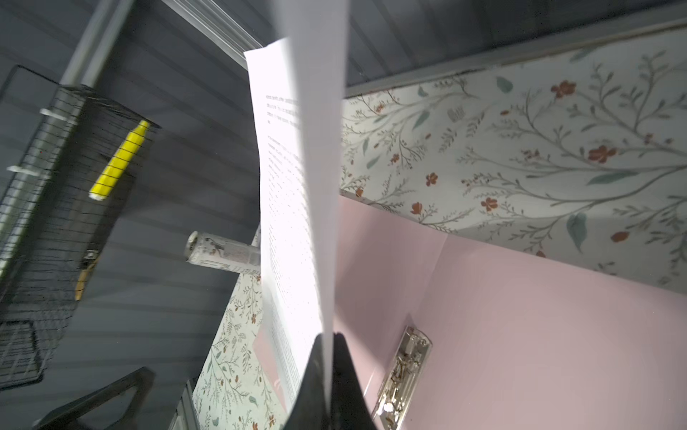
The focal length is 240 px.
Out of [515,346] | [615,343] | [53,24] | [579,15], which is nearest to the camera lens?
[615,343]

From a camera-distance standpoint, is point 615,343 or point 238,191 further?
point 238,191

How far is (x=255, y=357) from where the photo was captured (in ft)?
1.464

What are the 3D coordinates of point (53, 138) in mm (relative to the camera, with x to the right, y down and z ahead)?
(-435, -105, 376)

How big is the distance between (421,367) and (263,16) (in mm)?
571

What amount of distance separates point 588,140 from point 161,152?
634mm

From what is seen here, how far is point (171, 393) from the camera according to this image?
58.2 cm

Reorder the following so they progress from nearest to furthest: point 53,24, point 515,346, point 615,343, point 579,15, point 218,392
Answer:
point 615,343
point 515,346
point 579,15
point 53,24
point 218,392

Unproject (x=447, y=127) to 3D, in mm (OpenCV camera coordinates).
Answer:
(153, -102, 320)

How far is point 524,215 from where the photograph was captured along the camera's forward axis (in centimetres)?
23.2

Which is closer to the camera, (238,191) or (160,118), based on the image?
(160,118)

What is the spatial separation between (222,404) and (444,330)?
465 millimetres

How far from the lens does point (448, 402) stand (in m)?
0.225

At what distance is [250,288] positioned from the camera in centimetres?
52.9

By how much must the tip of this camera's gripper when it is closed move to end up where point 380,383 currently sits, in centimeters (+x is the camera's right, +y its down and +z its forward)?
(5.7, 13.5, 18.0)

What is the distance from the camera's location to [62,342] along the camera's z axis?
0.444m

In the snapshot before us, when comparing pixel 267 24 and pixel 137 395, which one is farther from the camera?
pixel 267 24

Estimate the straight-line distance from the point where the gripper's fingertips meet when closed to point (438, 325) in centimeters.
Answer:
20.3

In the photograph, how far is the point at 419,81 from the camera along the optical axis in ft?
1.241

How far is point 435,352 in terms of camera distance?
245 millimetres

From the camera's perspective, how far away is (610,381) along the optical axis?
6.52 inches

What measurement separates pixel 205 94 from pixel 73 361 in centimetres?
55.0

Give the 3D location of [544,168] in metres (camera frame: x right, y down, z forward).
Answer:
(0.206, -0.037, 0.233)

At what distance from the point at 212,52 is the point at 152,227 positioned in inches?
14.30

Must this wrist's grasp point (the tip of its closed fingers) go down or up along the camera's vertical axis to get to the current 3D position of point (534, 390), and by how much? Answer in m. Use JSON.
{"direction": "down", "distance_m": 0.082}

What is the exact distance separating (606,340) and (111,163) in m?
0.538

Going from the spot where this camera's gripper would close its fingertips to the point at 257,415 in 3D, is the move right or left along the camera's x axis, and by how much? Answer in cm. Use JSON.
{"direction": "left", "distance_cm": 12.1}
